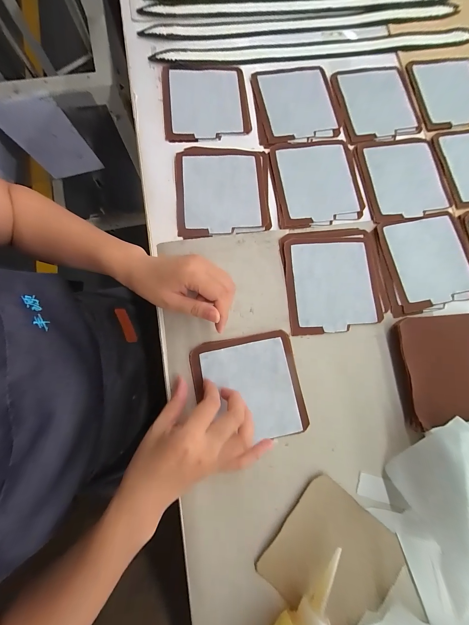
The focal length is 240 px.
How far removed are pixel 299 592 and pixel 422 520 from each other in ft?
0.50

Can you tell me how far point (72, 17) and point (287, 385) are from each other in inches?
59.38

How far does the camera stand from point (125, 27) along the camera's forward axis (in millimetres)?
381

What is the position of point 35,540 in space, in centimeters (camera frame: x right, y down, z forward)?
(-17.2, 19.7, 20.8)

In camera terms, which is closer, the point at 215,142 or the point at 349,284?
the point at 349,284

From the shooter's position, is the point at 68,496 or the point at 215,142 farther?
the point at 215,142

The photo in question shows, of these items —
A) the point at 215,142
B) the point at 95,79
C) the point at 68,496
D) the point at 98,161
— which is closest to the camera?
the point at 68,496

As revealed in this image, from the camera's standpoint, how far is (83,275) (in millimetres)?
484

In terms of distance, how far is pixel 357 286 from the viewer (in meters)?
0.33

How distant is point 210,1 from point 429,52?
1.228ft

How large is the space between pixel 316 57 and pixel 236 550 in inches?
28.11

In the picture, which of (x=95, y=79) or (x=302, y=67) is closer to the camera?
(x=302, y=67)

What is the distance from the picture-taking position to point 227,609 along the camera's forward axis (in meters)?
0.26

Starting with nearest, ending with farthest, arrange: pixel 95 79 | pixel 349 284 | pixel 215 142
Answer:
pixel 349 284, pixel 215 142, pixel 95 79

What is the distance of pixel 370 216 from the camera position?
35.1cm

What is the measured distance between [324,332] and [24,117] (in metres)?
0.73

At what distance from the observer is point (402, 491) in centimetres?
27.4

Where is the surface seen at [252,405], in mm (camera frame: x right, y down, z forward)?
(22, 114, 295)

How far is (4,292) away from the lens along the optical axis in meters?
0.21

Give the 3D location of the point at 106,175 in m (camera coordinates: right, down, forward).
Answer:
(-0.496, -0.529, 0.931)

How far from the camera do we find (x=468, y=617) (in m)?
0.25

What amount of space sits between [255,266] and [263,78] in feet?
1.05

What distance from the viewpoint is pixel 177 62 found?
0.37 meters
